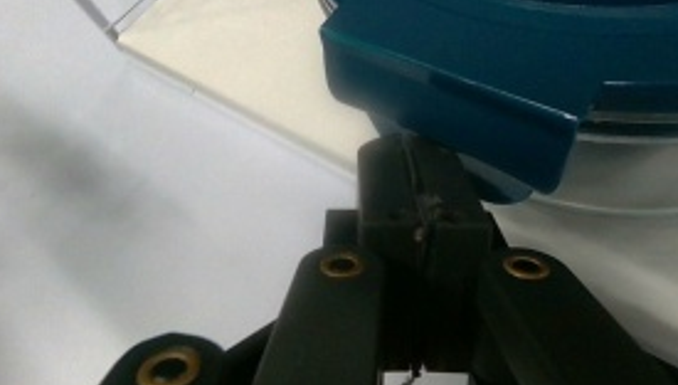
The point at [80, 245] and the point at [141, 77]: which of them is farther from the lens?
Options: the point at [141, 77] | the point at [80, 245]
the point at [141, 77]
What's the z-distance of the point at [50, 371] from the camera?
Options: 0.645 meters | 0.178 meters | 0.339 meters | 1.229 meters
0.178 meters
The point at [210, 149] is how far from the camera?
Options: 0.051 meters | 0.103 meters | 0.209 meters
0.209 meters
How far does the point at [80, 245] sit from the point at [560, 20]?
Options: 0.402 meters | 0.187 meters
0.187 meters
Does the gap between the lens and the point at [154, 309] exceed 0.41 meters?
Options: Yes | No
No
